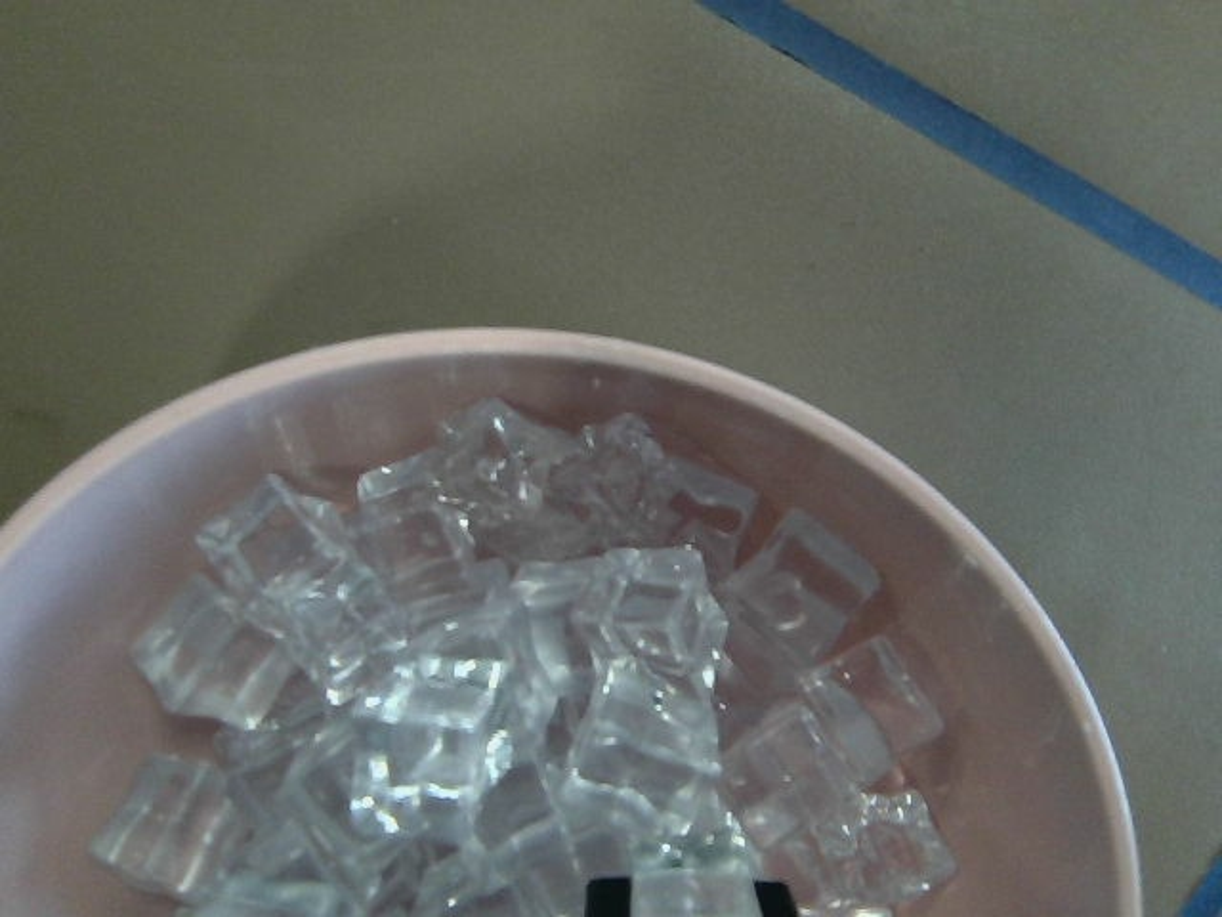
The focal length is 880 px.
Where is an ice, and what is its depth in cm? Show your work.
Position in the image: (214, 667)
Edge pixels: (159, 618), (267, 713)
Size in pixels = sqrt((267 - 159)^2 + (713 - 618)^2) = 144 px
Real size: about 2.9 cm
Distance = focal length * real size / size in pixels = 880 * 2.9 / 144 = 17.7 cm
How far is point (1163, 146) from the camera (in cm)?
21.8
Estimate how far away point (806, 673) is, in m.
0.178
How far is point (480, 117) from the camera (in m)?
0.215
